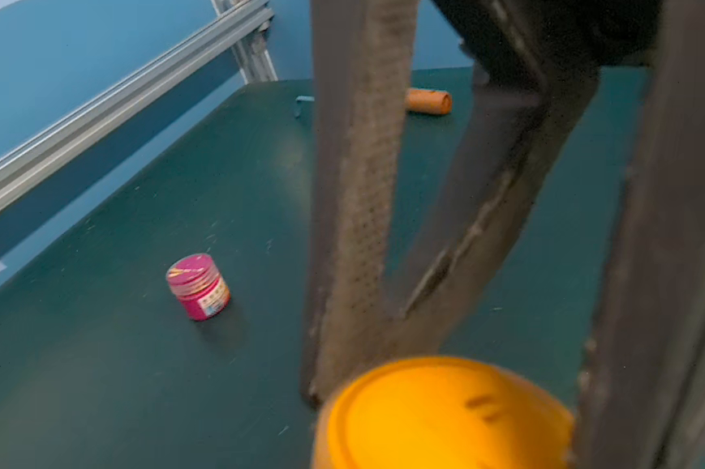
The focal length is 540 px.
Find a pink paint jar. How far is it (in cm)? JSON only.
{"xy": [194, 278], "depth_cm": 37.4}
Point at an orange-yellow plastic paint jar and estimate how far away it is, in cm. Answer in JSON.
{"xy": [443, 440], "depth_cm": 6.6}
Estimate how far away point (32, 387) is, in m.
0.371
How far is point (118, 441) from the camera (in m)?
0.320
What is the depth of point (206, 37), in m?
0.647
